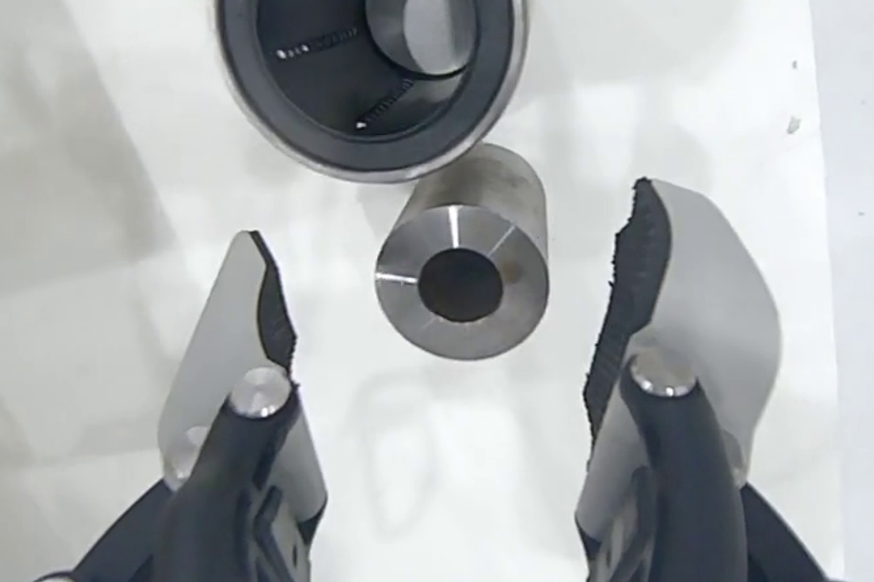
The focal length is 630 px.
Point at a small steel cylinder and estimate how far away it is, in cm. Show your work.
Pixel: (463, 261)
Edge pixels: (379, 256), (545, 249)
Apparent size = √((545 - 379)² + (256 - 249)²) = 166 px
Actual size ≈ 3.5 cm
Distance from the camera = focal length · actual size / apparent size = 630 · 3.5 / 166 = 13.3 cm
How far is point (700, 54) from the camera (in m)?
0.153
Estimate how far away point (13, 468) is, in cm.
24.8
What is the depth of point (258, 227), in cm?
19.1
